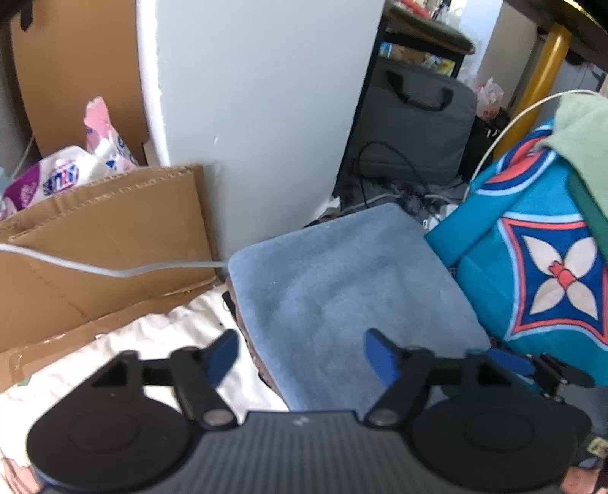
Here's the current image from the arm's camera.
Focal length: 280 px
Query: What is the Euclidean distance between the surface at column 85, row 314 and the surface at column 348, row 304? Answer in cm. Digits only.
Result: 38.6
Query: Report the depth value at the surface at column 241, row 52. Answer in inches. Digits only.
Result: 7.9
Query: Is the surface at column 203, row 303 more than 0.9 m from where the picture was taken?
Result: No
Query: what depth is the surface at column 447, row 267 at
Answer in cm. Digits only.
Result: 38.3
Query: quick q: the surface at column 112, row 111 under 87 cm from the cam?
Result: Yes
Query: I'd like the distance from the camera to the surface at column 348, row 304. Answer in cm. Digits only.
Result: 25.1
